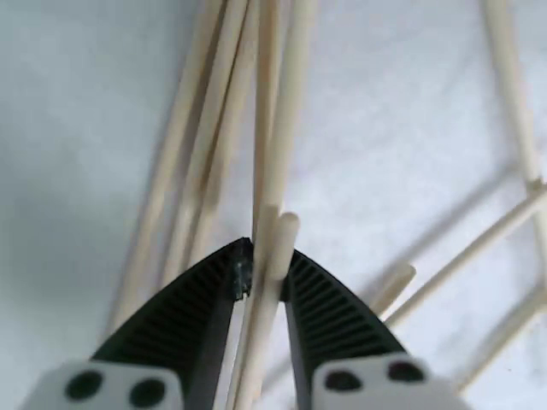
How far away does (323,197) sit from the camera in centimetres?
14.3

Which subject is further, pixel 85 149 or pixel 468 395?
pixel 468 395

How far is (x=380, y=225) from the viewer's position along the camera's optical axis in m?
0.147

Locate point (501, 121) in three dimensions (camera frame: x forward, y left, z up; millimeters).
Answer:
(133, -79, 27)

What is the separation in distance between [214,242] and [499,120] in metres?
0.110

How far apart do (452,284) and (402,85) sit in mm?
82

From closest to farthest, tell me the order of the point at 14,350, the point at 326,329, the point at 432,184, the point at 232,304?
the point at 326,329 → the point at 232,304 → the point at 432,184 → the point at 14,350

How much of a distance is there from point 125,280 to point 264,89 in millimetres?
92

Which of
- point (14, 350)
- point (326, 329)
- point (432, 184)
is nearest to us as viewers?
point (326, 329)

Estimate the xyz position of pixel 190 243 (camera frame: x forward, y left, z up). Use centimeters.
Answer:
(14.9, 3.0, -1.7)

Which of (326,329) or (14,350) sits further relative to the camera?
(14,350)

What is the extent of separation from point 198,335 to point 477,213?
0.112m

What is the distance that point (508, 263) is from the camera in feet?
0.500

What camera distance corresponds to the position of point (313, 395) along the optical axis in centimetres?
7.2

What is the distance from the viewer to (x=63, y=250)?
5.90 inches

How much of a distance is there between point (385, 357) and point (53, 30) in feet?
0.434

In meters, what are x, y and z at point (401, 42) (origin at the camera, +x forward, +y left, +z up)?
(0.124, -0.042, 0.050)

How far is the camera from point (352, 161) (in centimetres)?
13.8

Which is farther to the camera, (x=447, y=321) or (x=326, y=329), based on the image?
(x=447, y=321)

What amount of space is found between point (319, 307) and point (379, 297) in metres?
0.067

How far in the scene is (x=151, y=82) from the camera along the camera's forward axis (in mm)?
128

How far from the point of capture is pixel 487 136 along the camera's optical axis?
5.30 inches

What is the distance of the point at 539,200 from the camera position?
0.468ft
